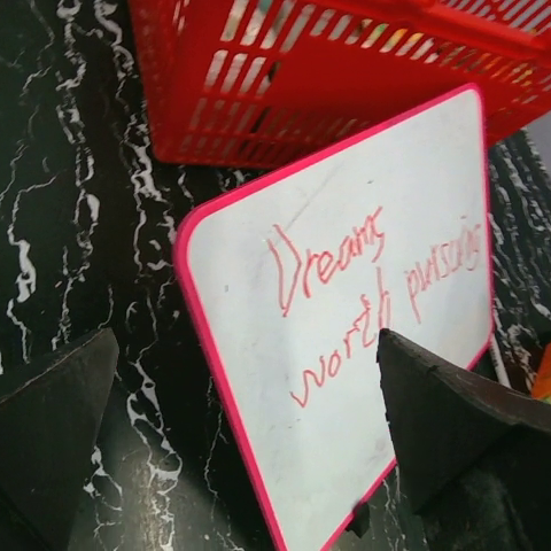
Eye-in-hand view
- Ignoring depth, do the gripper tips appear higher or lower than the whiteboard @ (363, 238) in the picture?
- The gripper tips are lower in the picture.
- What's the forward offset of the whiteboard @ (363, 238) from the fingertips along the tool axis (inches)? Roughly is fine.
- The along-axis distance from the fingertips to the whiteboard @ (363, 238) works out to 6 inches.
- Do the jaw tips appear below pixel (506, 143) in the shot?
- Yes.
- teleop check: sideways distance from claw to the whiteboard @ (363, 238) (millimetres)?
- Measured sideways from the fingers, the position of the whiteboard @ (363, 238) is 81 millimetres to the right.
